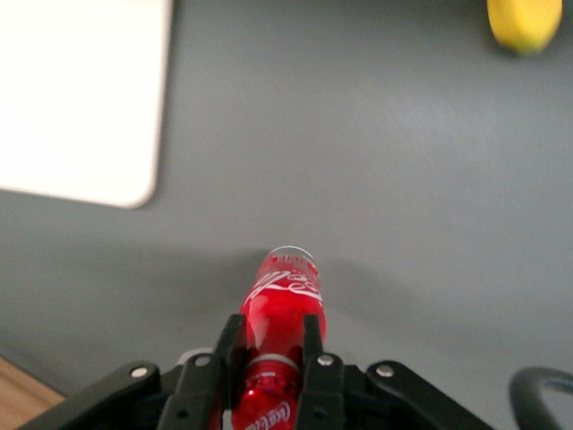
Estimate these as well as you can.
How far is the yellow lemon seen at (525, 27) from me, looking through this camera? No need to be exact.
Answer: Roughly 12 in from the viewpoint.
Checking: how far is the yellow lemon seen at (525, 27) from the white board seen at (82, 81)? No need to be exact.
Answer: 18 in or so.
